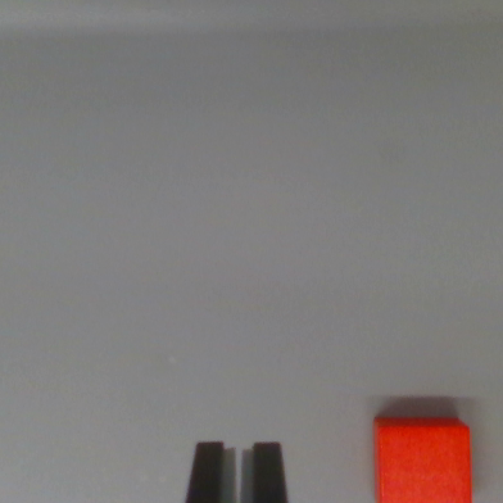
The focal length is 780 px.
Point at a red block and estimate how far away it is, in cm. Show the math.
Pixel: (422, 460)
Edge pixels: (375, 460), (471, 460)
Size in pixels = 471 − 375 = 96 px
Actual size ≈ 4.7 cm
Distance = focal length × actual size ÷ size in pixels = 780 × 4.7 ÷ 96 = 38.2 cm
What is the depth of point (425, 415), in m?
0.412
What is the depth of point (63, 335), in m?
0.415
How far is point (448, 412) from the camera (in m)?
0.411
